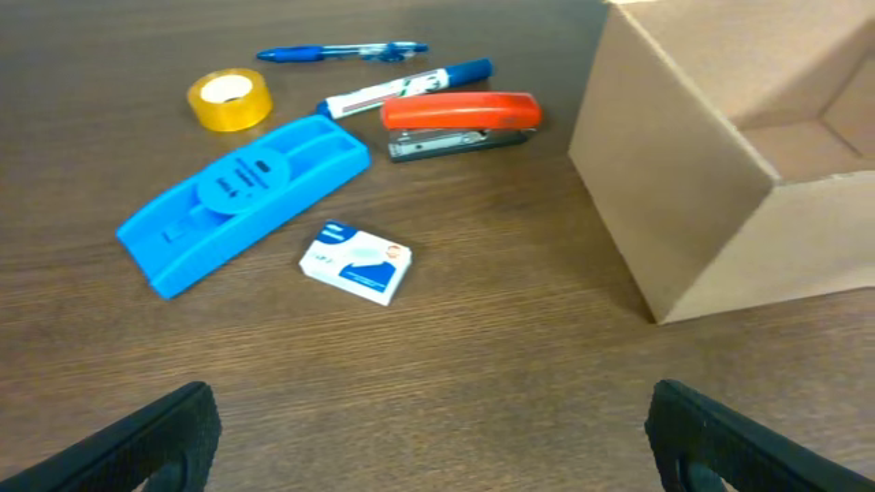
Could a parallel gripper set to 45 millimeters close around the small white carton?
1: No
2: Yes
2
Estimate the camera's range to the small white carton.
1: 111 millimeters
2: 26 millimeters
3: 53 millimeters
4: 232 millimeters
4
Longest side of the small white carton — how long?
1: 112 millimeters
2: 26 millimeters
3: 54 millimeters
3
